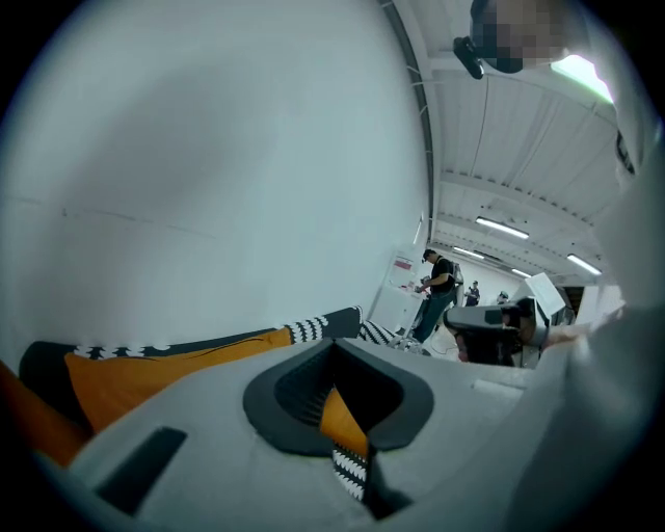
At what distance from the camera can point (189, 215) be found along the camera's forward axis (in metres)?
0.27

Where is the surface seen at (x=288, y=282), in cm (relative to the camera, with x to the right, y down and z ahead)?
(-16.5, 7.1, 57.0)

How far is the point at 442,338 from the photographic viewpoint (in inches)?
105.64

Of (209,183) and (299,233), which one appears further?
(299,233)

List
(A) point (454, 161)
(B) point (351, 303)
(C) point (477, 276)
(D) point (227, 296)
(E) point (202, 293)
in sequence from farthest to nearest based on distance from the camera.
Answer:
(C) point (477, 276)
(A) point (454, 161)
(B) point (351, 303)
(D) point (227, 296)
(E) point (202, 293)

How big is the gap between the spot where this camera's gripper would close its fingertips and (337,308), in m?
0.88

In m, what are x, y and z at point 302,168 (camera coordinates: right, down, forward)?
(-0.097, -0.310, 0.464)

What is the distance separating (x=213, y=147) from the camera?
0.25 meters

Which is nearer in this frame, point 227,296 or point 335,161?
point 227,296

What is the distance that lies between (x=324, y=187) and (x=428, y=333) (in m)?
2.95

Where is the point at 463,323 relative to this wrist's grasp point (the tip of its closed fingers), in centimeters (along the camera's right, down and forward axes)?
(16.1, 2.5, 4.9)

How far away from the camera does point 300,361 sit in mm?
76

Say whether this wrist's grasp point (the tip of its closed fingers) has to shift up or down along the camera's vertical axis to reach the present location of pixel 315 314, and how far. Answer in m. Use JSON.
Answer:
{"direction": "down", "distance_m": 0.212}

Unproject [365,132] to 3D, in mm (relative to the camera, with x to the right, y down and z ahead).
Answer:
(167, -668, 652)

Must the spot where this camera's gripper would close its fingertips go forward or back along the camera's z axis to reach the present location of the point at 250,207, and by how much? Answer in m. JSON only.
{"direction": "forward", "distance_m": 0.269}

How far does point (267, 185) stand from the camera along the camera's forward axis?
39.4 cm

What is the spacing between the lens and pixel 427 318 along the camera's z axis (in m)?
2.42

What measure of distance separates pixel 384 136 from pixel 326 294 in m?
1.05

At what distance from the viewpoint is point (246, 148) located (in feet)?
1.02

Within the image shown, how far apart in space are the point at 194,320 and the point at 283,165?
500 millimetres

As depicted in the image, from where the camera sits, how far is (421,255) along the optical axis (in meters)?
1.49

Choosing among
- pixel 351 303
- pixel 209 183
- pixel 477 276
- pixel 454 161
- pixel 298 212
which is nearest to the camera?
pixel 209 183

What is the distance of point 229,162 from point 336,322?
2.809ft

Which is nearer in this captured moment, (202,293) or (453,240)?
(202,293)

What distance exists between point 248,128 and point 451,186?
3374 mm

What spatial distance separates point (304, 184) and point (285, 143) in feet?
0.47

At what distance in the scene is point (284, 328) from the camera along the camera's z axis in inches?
18.53
